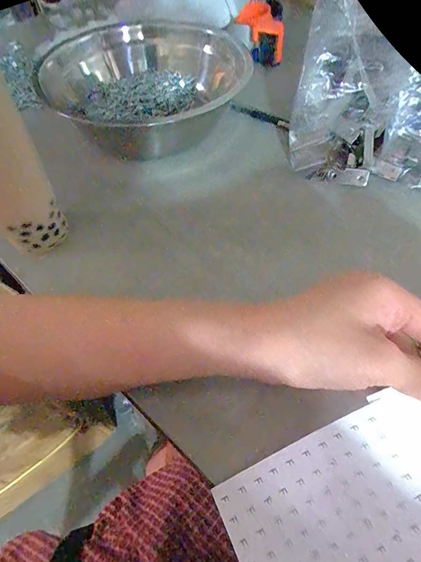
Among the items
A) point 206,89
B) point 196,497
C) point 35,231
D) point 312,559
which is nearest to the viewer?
point 312,559

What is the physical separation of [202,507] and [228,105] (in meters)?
0.435

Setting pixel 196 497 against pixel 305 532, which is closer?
pixel 305 532

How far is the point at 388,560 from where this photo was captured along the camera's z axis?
0.184m

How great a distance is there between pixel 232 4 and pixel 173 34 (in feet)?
0.265

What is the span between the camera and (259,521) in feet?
0.649

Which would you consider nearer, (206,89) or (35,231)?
(35,231)

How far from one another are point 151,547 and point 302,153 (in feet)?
1.420

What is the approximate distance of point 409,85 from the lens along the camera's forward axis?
29.7cm

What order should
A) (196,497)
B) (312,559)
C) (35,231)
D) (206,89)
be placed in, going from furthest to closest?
(206,89) > (196,497) > (35,231) > (312,559)

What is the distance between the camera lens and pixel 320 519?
0.641 ft

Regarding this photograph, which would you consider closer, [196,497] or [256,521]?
[256,521]

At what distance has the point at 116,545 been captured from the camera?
328 millimetres

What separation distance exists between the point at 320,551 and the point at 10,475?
83.3 centimetres

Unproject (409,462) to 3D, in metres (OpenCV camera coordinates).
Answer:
(0.120, 0.109, 0.196)

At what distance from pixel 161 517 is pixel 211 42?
1.721ft

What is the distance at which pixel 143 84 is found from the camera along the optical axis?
39.3 cm

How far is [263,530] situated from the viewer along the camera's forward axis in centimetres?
19.6

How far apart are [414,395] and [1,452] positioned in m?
0.780

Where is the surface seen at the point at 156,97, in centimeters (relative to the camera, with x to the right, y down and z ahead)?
(-6.6, -22.6, 40.0)

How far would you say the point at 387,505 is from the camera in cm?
19.4

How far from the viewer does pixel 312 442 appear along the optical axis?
209 millimetres

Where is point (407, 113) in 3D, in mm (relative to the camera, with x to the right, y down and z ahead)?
(188, -160, 311)
